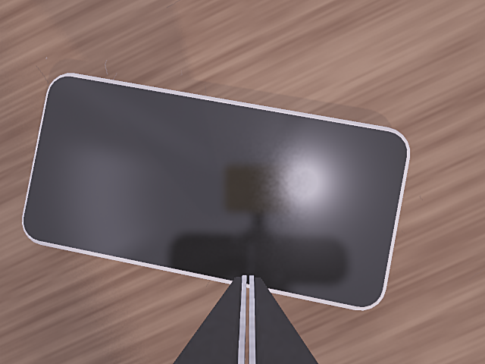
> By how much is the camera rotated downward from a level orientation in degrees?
87
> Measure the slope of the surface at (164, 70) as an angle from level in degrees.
0
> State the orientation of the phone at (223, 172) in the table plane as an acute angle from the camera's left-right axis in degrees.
11
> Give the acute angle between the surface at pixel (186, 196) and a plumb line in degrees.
90
